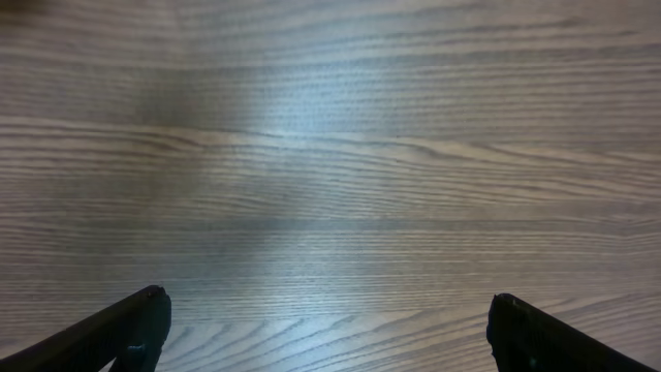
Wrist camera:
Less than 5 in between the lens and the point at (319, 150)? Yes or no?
no
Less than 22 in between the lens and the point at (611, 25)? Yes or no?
yes
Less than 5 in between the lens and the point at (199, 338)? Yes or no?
no
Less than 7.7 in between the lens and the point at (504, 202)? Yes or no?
no
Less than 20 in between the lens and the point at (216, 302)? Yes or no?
yes
